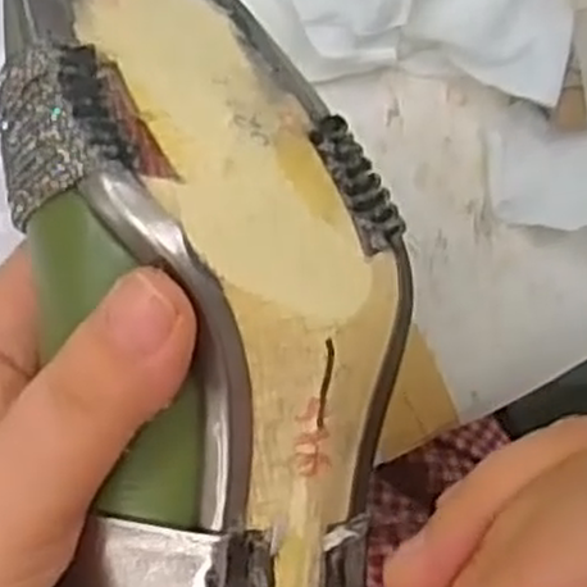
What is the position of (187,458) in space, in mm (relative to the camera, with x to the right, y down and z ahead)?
(-23, 36, 206)

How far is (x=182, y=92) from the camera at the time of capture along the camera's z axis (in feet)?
0.698

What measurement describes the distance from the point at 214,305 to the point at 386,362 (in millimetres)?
49

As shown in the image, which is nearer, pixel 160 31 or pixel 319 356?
pixel 319 356

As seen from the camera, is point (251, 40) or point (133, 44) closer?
point (133, 44)

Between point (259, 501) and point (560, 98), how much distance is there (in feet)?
0.714

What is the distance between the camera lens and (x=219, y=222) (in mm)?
198

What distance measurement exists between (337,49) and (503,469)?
191 millimetres

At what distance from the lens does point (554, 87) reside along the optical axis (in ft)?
1.138

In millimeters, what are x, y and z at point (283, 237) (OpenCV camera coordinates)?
(-2, -12, 208)

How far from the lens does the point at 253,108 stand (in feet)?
0.731

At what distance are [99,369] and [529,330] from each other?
0.224 meters

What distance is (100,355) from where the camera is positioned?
0.185m

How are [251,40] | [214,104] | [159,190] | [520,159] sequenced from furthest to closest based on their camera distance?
[520,159] → [251,40] → [214,104] → [159,190]

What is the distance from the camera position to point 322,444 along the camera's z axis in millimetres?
211

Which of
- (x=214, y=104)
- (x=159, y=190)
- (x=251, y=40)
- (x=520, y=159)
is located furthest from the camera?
(x=520, y=159)

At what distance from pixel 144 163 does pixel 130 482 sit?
0.069 m

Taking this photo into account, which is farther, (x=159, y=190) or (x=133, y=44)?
(x=133, y=44)

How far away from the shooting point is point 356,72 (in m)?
0.351

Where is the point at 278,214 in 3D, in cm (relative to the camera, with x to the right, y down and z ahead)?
(-0.3, -1.7, 20.9)

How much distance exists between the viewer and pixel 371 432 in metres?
0.224

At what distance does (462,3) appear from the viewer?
34.9 centimetres

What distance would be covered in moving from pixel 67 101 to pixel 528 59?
8.10 inches
